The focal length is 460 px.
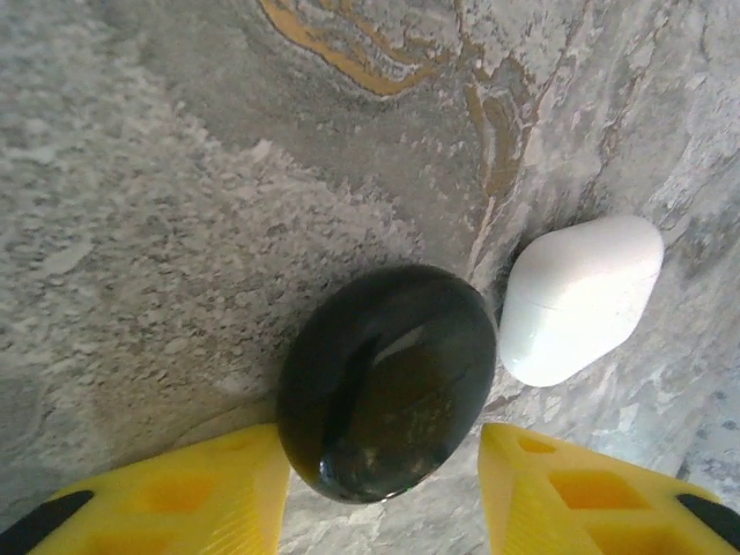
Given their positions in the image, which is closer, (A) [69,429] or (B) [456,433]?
(A) [69,429]

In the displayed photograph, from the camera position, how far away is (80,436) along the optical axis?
67 millimetres

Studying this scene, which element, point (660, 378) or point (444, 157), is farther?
point (660, 378)

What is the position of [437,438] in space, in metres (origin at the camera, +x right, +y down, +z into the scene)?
(0.012, 0.031, 0.086)

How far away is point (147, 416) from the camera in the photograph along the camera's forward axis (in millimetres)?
73

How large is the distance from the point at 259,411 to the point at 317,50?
64mm

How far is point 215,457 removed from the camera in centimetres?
7.2

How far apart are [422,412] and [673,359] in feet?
0.853

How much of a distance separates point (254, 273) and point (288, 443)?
0.094ft

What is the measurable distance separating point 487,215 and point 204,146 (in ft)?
0.222

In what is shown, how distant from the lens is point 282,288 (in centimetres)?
8.0

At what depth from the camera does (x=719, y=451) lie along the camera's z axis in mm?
496

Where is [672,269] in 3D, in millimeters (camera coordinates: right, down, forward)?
(138, -4, 209)

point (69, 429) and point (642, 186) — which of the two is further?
point (642, 186)

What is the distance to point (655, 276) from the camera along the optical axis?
0.134m

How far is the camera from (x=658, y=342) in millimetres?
240

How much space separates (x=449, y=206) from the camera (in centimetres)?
9.9

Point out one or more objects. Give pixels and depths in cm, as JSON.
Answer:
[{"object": "black oval case", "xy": [389, 383], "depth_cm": 7.3}]
